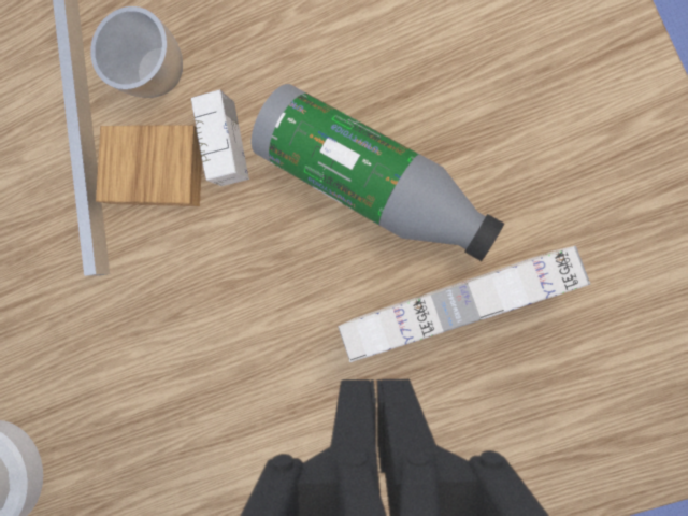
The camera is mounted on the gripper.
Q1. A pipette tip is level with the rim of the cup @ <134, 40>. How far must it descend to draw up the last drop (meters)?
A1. 0.042

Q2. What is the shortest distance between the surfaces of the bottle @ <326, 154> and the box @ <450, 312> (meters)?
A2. 0.009

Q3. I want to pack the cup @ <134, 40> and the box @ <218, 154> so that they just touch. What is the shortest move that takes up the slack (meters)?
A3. 0.024

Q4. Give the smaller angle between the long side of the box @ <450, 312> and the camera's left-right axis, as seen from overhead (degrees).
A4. 19

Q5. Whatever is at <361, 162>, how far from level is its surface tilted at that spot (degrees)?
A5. 2

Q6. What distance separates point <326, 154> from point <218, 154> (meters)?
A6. 0.092

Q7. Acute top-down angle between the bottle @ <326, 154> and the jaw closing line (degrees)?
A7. 32

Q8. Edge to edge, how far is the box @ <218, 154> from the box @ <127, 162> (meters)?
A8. 0.006

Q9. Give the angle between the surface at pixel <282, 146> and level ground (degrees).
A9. 34

